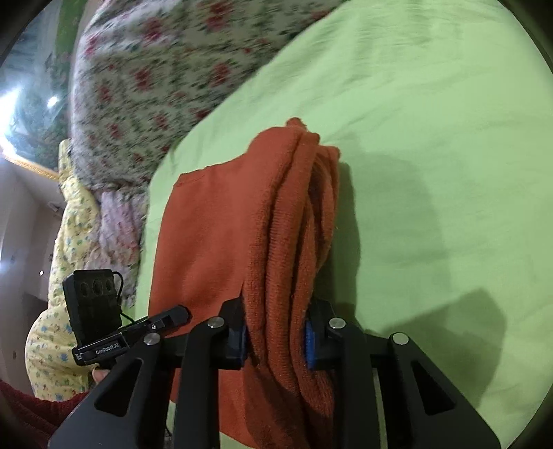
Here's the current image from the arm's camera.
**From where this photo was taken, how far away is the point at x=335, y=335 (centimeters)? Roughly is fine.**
Roughly 7 cm

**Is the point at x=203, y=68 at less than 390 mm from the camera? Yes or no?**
Yes

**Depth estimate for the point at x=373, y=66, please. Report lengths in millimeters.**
Roughly 144 mm

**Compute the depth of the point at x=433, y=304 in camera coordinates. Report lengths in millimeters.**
Roughly 88 mm

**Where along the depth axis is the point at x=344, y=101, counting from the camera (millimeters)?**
Roughly 166 mm

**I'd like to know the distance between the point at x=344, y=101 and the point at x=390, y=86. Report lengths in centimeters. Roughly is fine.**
Roughly 5 cm

